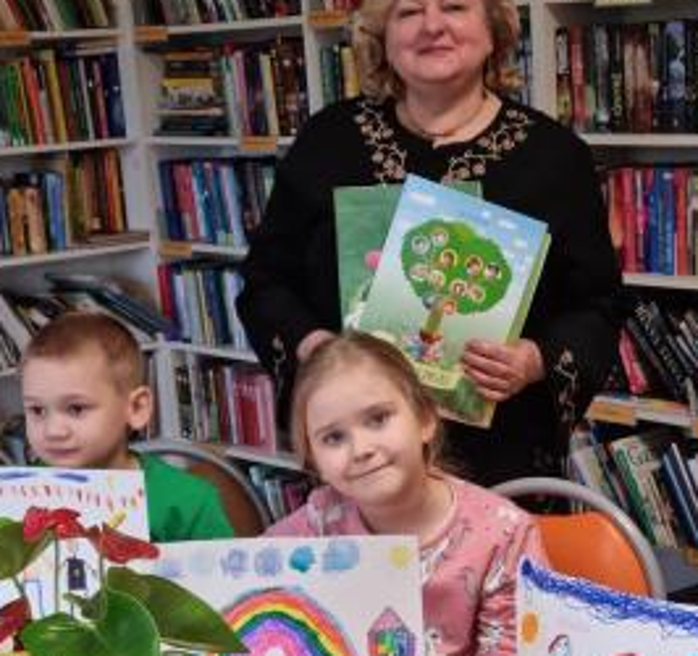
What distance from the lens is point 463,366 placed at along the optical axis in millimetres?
2256

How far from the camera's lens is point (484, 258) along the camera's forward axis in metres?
2.24

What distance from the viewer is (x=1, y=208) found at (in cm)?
481

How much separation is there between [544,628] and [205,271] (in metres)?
3.54

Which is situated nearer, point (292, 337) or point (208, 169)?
point (292, 337)

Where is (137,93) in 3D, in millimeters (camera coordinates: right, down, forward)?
(-661, -732, 5089)

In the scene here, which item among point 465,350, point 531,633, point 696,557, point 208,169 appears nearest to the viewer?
point 531,633

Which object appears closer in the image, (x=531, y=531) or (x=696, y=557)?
(x=531, y=531)

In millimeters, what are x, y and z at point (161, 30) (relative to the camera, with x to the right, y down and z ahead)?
(-563, -895, 4910)

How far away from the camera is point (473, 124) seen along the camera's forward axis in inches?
98.0

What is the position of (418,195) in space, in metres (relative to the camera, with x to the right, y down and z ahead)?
(0.10, -0.18, 2.23)

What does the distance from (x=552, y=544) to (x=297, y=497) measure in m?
2.73

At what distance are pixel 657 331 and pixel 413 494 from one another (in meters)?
1.86

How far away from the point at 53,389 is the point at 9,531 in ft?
4.56

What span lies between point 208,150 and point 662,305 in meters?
1.84

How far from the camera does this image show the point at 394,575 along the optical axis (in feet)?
5.49

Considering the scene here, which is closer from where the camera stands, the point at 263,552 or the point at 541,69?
the point at 263,552

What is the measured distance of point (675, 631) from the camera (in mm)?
1340

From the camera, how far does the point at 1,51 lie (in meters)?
4.96

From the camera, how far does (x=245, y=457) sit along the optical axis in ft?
15.8

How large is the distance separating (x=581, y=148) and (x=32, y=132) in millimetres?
2754

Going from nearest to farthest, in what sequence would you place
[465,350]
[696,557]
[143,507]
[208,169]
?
[143,507]
[465,350]
[696,557]
[208,169]

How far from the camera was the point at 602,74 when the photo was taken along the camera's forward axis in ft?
12.4
